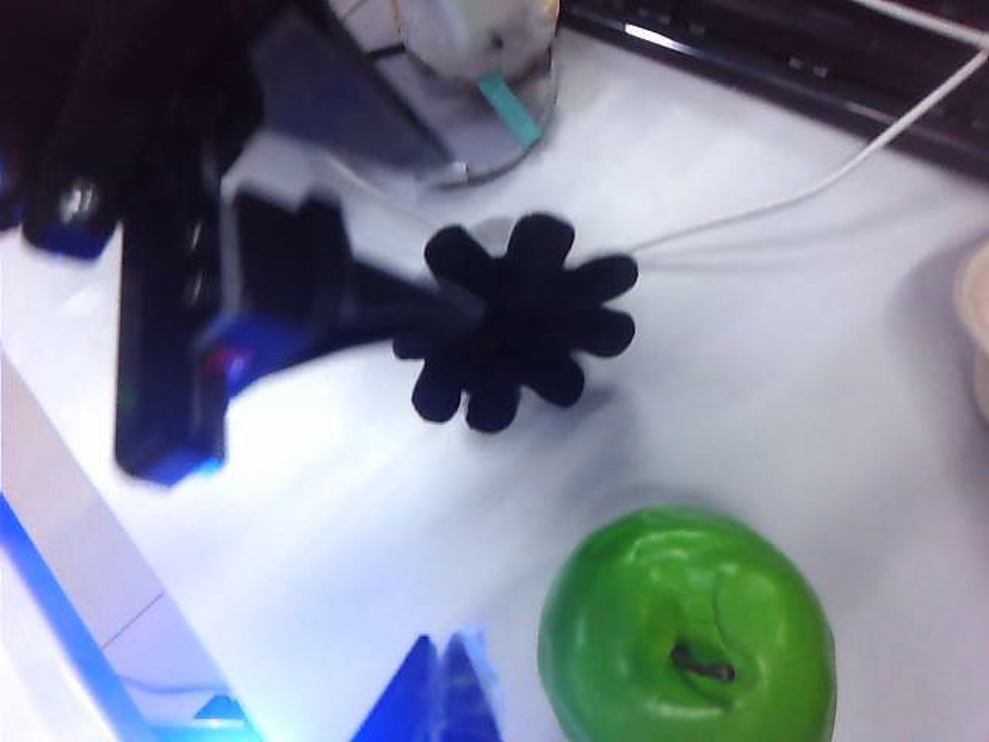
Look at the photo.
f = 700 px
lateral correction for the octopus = 0.4 inches right
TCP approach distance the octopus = 6.2 inches
